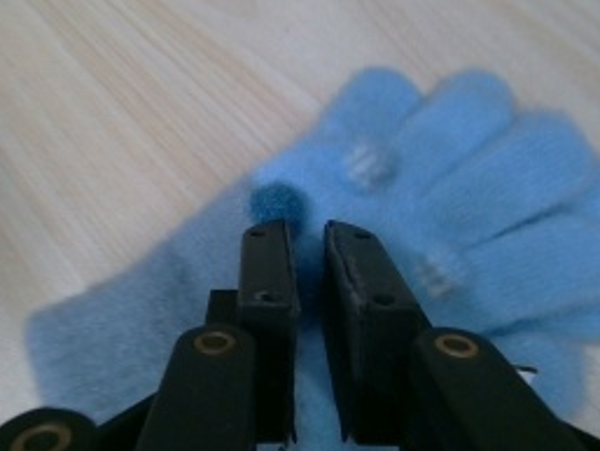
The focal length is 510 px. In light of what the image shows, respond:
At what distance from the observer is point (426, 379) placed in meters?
0.065

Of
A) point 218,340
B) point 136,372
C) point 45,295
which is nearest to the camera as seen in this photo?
point 218,340

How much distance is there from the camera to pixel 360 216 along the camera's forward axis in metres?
0.111

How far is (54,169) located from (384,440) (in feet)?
0.400

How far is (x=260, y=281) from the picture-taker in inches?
3.24

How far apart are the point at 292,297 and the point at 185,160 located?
7.9cm

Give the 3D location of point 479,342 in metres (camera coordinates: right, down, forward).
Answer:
(0.024, 0.016, 0.071)

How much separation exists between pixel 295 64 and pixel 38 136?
82mm

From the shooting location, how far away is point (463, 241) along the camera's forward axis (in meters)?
0.108

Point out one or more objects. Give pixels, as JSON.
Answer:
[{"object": "blue gloves", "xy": [412, 283]}]

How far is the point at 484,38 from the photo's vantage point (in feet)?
0.480

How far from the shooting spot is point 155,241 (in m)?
0.139

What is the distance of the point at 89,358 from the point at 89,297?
0.021 metres

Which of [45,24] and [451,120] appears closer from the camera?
[451,120]

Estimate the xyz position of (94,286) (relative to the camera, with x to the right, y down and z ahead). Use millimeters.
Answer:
(-58, 17, 137)

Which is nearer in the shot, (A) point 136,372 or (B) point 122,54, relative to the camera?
(A) point 136,372

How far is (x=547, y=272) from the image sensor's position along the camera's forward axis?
0.115m

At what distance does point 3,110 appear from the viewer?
152mm
